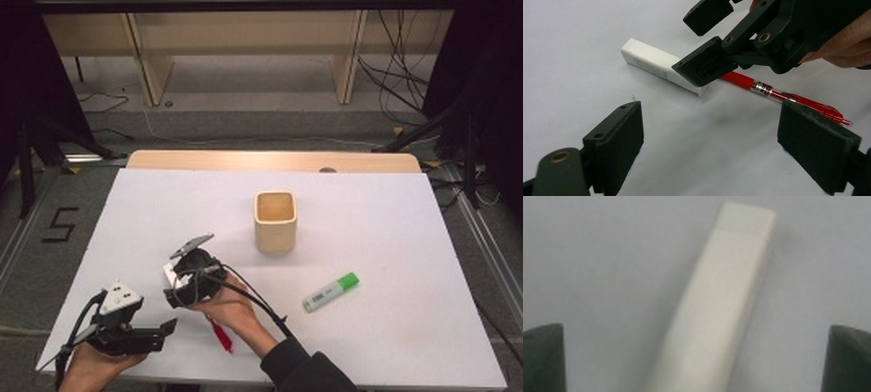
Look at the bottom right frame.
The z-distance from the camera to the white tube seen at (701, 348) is 12.6 centimeters.
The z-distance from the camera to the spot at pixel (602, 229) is 17.3 centimeters.
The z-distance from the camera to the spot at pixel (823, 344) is 14.5 centimeters.
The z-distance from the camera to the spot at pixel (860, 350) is 8.7 centimeters.
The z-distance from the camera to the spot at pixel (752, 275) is 13.8 centimeters.
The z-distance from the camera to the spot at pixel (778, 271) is 15.9 centimeters.
